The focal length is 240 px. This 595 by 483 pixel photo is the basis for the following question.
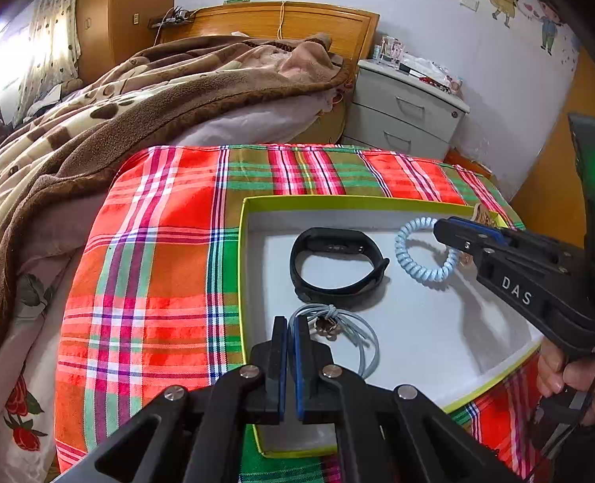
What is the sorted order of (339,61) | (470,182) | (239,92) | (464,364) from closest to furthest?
1. (464,364)
2. (470,182)
3. (239,92)
4. (339,61)

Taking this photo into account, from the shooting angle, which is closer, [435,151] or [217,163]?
[217,163]

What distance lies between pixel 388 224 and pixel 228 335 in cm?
15.1

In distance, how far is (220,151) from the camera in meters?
0.239

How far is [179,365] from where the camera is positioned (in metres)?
0.110

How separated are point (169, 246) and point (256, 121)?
1.129ft

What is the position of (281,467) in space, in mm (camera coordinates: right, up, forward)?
(-7, -113, 82)

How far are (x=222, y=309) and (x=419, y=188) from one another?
240mm

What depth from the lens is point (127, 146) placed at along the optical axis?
0.274 m

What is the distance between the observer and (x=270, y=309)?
141 mm

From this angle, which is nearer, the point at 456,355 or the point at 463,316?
the point at 456,355

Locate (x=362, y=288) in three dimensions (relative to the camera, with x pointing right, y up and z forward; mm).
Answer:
(39, -28, 140)

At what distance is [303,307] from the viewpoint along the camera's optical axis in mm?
136

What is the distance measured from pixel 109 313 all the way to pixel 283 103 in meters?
0.488

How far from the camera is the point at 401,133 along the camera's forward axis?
2.423 ft

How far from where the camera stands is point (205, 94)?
0.370 metres

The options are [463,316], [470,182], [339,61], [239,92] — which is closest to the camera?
[463,316]

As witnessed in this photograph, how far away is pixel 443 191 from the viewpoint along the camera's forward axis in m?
0.263

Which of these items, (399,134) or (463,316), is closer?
(463,316)

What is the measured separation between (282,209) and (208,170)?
0.318 feet

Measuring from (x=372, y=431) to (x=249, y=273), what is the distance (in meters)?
0.122

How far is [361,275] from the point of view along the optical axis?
165 millimetres

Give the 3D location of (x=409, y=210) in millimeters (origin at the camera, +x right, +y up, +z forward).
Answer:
(94, 28, 189)
